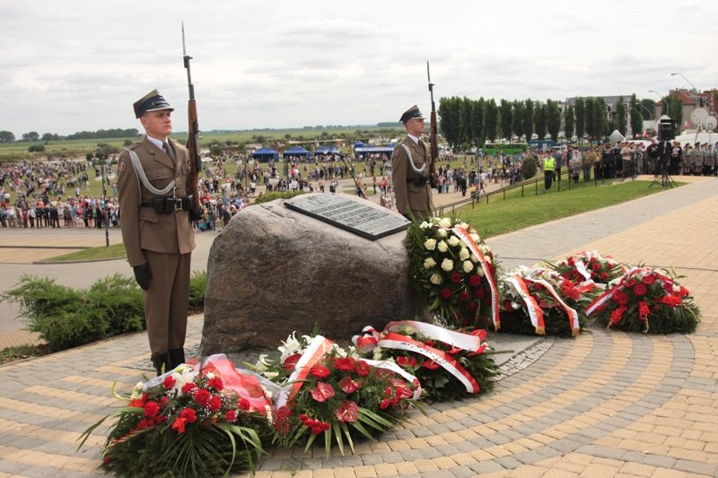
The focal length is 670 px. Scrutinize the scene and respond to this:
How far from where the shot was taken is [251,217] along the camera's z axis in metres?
5.83

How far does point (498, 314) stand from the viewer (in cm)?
646

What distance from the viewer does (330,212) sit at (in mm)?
6258

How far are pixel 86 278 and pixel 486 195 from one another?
16.9m

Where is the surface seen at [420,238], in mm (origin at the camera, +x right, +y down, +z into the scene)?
(560, -8, 6109)

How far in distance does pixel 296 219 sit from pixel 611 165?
23.8 metres

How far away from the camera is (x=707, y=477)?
146 inches

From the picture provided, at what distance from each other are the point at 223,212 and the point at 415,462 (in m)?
28.9

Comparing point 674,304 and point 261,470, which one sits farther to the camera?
point 674,304

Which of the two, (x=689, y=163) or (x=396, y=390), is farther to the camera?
(x=689, y=163)

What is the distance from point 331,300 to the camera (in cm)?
567

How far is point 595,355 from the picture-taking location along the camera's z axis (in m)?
6.21

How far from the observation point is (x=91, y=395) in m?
5.54

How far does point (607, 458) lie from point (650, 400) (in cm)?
119

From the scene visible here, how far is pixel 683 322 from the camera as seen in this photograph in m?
6.89

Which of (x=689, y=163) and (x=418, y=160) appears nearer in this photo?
(x=418, y=160)

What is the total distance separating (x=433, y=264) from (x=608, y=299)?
258 centimetres

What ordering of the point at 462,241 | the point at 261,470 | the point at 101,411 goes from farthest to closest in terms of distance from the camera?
1. the point at 462,241
2. the point at 101,411
3. the point at 261,470

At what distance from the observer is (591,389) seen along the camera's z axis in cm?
523

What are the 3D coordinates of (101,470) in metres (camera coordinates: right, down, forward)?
(-1.56, 1.40, 4.06)

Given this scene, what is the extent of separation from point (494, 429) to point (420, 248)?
1.95m

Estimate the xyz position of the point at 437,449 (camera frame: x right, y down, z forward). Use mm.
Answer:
(493, 1323, 4207)

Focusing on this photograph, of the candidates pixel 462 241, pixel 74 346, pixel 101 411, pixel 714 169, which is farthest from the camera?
pixel 714 169
